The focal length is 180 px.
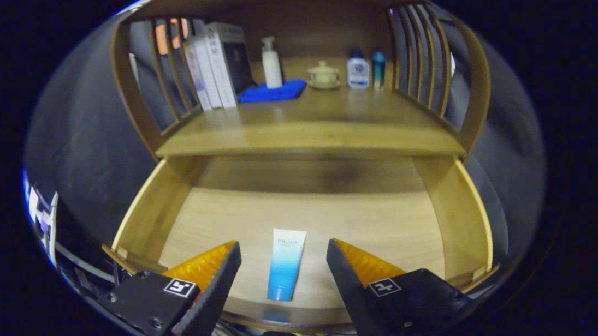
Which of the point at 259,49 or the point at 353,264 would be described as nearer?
the point at 353,264

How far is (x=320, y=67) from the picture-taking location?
36.9cm

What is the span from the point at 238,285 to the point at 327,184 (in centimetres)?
24.3

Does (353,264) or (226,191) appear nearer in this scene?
(353,264)

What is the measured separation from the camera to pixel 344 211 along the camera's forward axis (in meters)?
0.267

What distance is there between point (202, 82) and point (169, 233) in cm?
37.7

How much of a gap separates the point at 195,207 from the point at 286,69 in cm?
46.2

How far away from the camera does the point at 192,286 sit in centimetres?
5.5

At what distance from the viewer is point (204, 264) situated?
0.087 meters

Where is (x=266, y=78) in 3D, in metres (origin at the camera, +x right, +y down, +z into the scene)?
(-0.084, -0.282, 0.414)

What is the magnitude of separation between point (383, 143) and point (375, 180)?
0.448 feet

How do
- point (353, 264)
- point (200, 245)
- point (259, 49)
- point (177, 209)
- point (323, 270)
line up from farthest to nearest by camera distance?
point (259, 49)
point (177, 209)
point (200, 245)
point (323, 270)
point (353, 264)

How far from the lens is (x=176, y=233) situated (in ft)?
0.781

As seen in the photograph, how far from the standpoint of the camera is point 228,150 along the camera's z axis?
22.1cm

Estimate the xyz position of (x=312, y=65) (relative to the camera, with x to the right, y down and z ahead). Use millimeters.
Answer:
(42, -329, 410)

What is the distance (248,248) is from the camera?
22.6 cm

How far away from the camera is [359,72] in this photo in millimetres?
381
